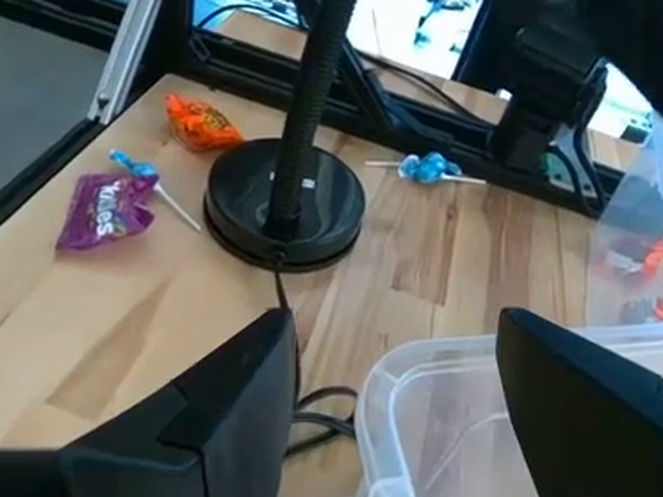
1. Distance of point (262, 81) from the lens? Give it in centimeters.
Approximately 57.4 centimeters.
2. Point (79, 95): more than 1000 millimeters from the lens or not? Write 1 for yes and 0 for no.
1
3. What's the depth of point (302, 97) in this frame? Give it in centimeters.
34.6 centimeters or so.
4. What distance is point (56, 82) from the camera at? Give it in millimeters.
The depth is 1905 millimeters.
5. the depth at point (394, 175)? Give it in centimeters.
I'd estimate 53.9 centimeters.
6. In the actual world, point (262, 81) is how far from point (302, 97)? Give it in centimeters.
The distance is about 24.5 centimeters.
